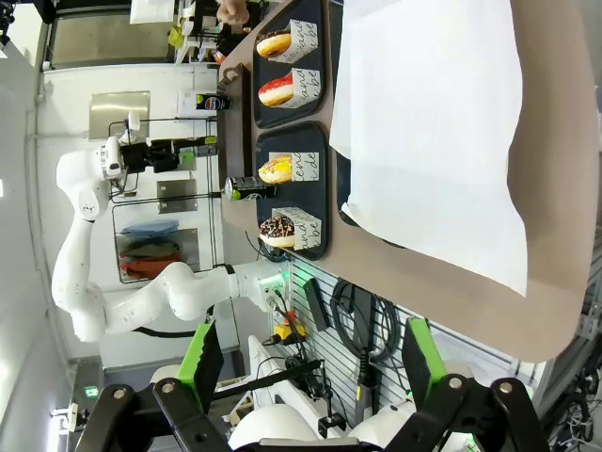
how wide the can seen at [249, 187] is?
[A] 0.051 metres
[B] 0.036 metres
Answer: [A]
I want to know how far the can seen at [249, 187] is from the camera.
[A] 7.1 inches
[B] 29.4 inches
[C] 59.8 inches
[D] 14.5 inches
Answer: [B]
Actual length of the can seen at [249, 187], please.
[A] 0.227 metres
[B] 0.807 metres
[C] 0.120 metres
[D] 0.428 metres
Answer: [C]
